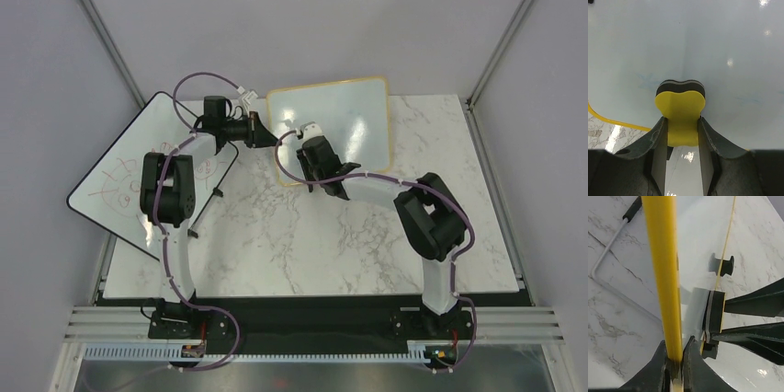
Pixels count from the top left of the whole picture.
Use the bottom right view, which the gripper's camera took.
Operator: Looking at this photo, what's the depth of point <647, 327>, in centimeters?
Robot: Around 26.6 centimeters
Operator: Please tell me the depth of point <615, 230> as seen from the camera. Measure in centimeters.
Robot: Around 28.2 centimeters
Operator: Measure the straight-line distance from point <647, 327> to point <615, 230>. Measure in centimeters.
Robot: Around 11.7 centimeters
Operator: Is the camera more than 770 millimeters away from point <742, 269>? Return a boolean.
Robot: False
